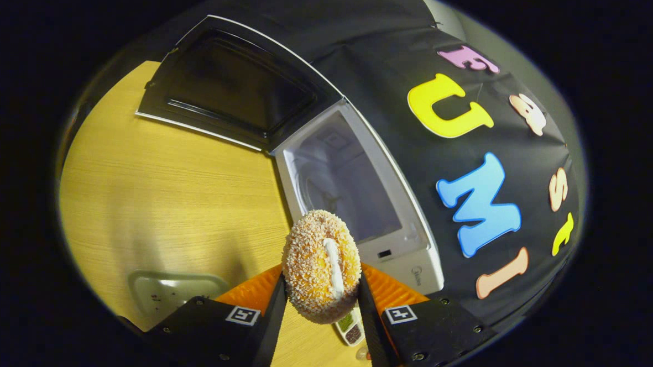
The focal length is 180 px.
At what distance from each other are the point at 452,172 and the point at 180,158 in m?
0.744

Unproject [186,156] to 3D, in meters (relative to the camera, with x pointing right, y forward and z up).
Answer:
(-0.227, 0.217, 0.055)

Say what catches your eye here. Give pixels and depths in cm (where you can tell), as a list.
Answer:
- pale tray [168,288]
- microwave oven [353,200]
- food [321,265]: 9.9 cm

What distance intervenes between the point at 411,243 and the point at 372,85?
2.359 feet

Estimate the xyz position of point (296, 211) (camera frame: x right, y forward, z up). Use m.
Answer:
(-0.058, 0.334, -0.062)

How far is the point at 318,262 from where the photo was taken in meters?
0.099

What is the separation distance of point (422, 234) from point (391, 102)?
637 mm

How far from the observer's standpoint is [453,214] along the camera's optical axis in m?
0.494

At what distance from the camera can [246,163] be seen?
33.1 cm

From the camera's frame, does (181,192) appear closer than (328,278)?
No

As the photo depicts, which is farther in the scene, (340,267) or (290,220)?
(290,220)

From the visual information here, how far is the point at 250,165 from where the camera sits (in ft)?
1.107

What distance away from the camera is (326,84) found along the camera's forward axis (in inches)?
10.54

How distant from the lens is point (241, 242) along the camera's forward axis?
0.236 m

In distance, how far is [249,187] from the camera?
307mm

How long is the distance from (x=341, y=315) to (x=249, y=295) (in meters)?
0.063

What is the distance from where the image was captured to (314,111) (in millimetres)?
326

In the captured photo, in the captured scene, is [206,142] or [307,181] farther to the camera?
[307,181]
